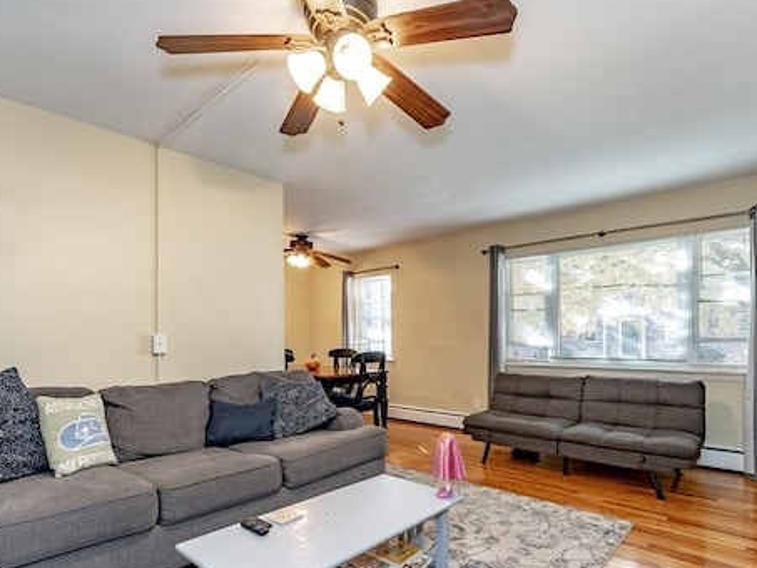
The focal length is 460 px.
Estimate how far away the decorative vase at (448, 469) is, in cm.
216.6
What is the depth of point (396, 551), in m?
2.03
